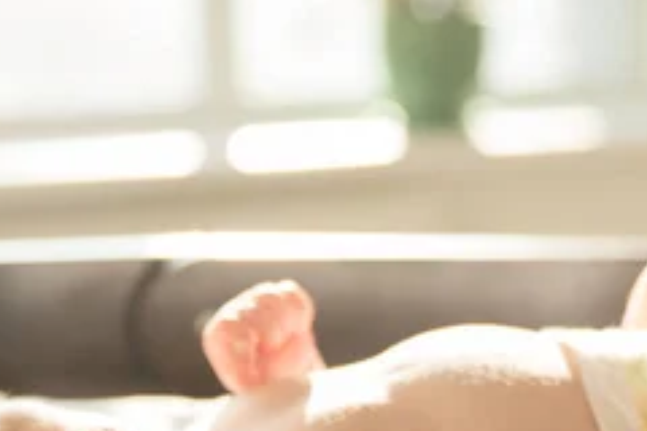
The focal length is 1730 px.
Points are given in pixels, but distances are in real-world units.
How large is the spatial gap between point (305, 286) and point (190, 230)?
0.92m

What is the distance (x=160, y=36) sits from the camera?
283 cm

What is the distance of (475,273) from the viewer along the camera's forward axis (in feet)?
5.17

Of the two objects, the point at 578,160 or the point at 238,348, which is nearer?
the point at 238,348

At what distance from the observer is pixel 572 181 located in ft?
8.88

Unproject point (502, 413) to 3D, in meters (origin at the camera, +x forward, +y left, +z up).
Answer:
(1.17, -0.12, -0.13)

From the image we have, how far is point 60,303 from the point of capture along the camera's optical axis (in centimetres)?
160

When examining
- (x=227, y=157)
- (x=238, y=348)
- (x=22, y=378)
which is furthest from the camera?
(x=227, y=157)

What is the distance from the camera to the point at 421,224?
8.58 ft

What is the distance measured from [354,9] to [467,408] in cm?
180

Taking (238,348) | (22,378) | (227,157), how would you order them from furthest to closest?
(227,157) → (22,378) → (238,348)

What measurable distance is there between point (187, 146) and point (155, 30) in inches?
9.6

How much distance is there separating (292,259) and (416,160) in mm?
978

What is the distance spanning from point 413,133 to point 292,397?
1.46m

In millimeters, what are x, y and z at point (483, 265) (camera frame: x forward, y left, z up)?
(1577, -146, -45)

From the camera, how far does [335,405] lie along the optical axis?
1.21 meters

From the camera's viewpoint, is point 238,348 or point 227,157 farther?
point 227,157

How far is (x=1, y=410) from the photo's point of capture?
118cm

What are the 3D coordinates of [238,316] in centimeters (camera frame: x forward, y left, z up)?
(137, 7, -8)

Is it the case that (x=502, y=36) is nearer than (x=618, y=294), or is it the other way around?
(x=618, y=294)

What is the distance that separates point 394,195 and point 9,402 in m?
1.42

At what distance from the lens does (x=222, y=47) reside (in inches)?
109

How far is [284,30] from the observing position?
9.44 feet
